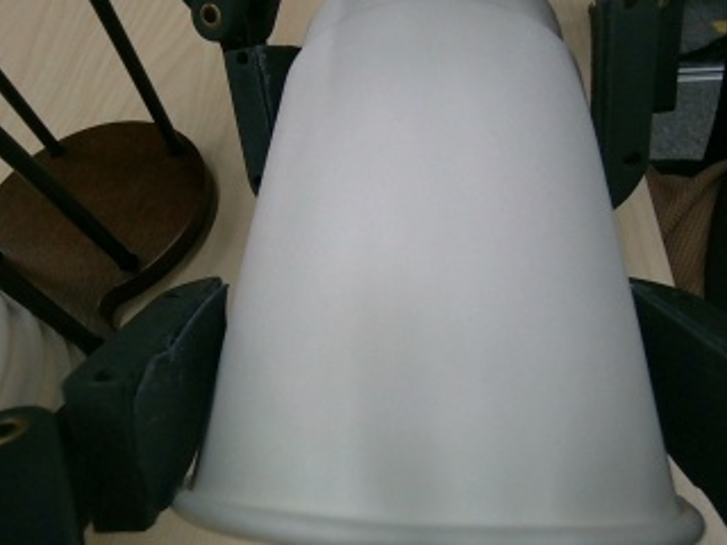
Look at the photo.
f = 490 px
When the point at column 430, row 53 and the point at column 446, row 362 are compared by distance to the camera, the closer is the point at column 446, row 362.
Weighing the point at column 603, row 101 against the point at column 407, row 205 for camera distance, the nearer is the point at column 407, row 205.
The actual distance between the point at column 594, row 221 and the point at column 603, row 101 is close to 1.1 inches.
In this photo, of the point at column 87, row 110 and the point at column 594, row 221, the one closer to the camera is the point at column 594, row 221.
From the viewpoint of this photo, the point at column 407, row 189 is 2.7 inches away.
